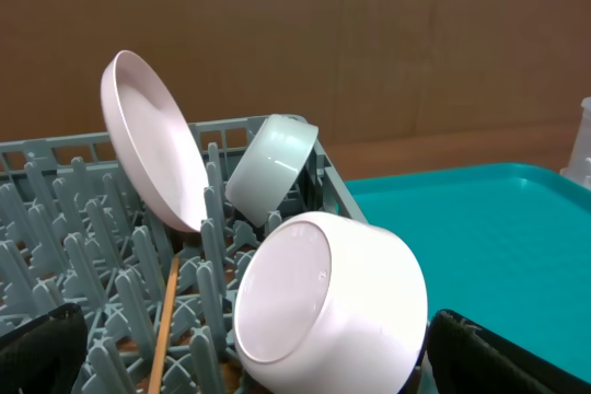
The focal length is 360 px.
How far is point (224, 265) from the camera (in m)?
0.350
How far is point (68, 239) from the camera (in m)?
0.265
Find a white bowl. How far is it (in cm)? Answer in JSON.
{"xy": [329, 312], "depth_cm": 15.8}
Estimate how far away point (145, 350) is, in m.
0.253
